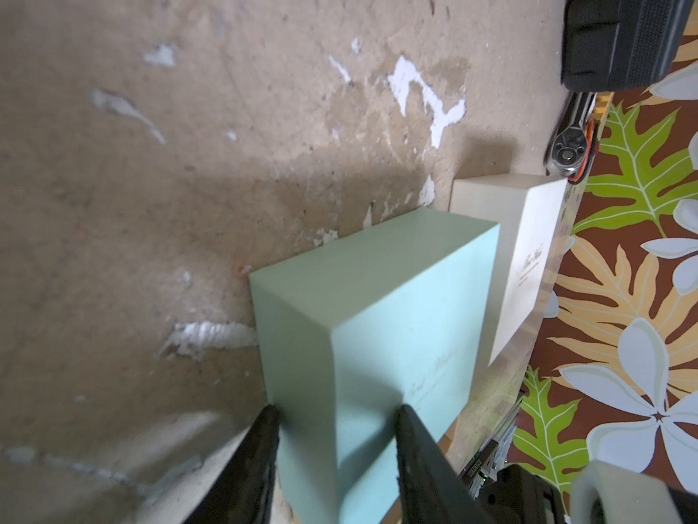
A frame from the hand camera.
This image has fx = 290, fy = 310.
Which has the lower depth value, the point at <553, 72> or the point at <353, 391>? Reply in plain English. Closer: the point at <353, 391>
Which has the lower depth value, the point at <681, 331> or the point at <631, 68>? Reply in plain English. Closer: the point at <631, 68>
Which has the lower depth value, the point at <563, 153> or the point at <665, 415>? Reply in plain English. Closer: the point at <563, 153>
